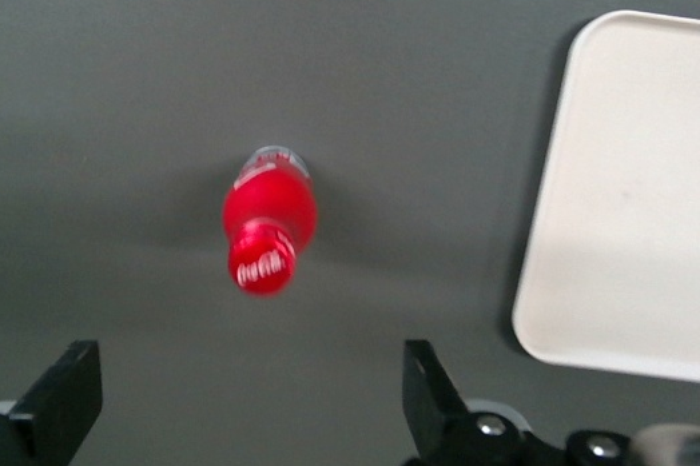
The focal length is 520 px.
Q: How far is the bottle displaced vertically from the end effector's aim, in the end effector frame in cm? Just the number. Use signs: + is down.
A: -2.2
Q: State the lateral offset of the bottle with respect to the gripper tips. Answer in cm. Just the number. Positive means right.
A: 0.5
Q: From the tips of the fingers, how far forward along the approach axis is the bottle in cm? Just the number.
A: 10.6
